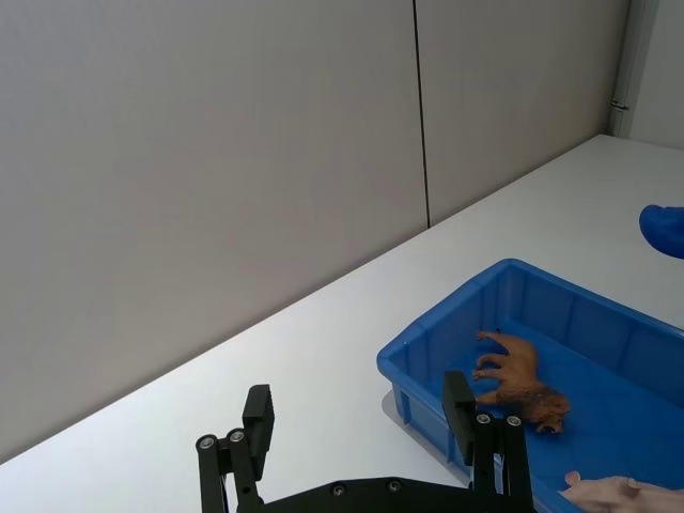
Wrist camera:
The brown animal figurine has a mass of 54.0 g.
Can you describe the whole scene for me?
A black two-fingered gripper is held over a white surface beside a pale wall. To the right is an open blue plastic bin holding a brown animal figurine on its side and a pink one partly out of view. Part of another blue object shows at the right edge.
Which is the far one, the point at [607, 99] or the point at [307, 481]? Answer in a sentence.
It would be the point at [607, 99].
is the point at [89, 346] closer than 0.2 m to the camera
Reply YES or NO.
NO
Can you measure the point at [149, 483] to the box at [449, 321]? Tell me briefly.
About 0.276 m, straight-line.
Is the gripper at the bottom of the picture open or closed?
The gripper is open, with its two black fingers spread apart.
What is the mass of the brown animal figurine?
The brown animal figurine has a mass of 54.0 g.
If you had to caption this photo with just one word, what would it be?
Figurines
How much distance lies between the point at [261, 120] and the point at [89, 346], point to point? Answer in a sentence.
I get 0.265 m.
